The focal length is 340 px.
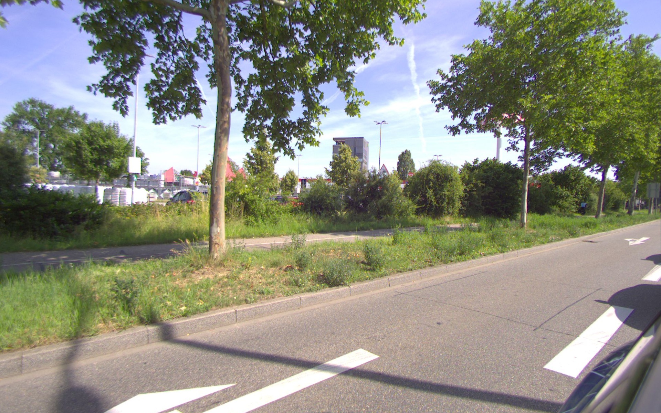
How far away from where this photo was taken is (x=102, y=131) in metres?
28.2

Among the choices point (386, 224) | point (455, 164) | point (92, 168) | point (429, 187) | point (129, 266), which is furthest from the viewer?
point (92, 168)

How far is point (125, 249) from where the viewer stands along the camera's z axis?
9.78 metres

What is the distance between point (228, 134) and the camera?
19.7 feet

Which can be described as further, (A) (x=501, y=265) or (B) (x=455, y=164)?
(B) (x=455, y=164)

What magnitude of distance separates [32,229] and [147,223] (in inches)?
120

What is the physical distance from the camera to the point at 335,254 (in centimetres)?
825

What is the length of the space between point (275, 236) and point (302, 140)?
5.88 metres

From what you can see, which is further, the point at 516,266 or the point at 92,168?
the point at 92,168

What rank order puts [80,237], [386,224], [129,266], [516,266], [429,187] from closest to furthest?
[129,266] → [516,266] → [80,237] → [386,224] → [429,187]

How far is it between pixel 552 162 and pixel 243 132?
26915 mm

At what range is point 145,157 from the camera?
50821mm

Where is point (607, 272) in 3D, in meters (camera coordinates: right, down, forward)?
(6.21, 1.48, 7.55)

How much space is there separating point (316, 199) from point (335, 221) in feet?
4.69

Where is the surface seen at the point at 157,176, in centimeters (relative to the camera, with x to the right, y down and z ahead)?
(-3166, -465, 6420)

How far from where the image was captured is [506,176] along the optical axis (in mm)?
27723

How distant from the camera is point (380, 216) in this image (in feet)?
70.0

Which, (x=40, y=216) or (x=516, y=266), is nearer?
(x=516, y=266)

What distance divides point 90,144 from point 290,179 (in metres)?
27.5

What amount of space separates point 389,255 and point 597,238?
1264 centimetres

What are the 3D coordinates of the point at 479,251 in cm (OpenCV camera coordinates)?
(398, 121, 888)

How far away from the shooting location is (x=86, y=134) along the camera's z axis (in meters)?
28.1

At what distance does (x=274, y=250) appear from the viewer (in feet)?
28.2
